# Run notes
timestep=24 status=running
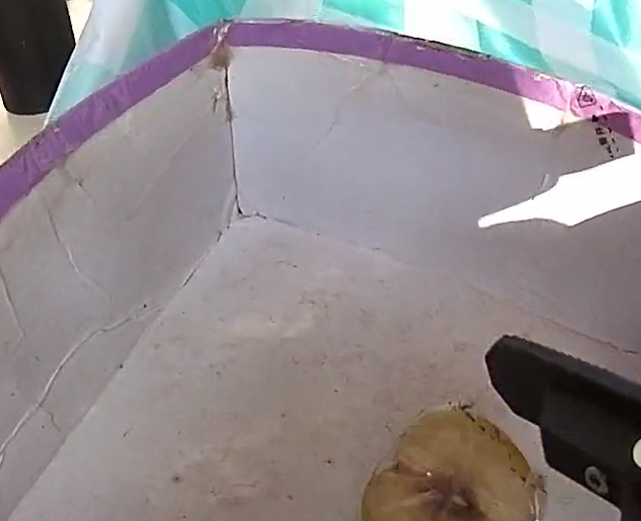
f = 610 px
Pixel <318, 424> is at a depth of 249 mm.
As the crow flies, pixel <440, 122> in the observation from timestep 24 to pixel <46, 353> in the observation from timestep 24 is 197 mm.
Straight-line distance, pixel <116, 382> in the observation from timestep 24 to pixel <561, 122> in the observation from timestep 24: 230 mm.
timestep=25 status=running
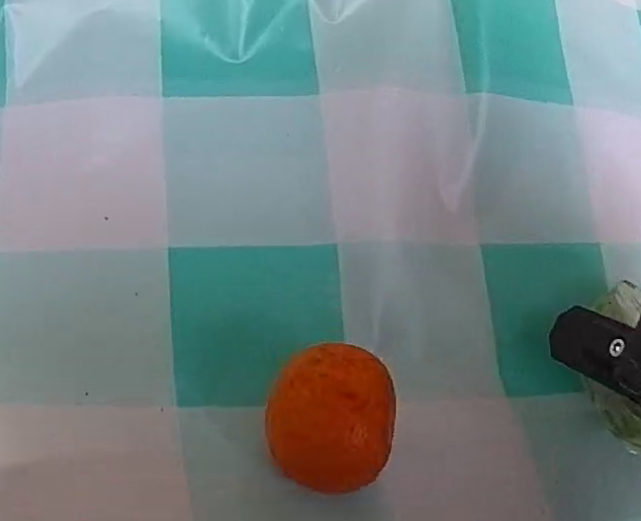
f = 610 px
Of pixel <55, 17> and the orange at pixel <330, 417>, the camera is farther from pixel <55, 17>.
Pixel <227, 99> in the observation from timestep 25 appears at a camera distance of 214 mm.
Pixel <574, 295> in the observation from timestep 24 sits 287 mm from the camera.
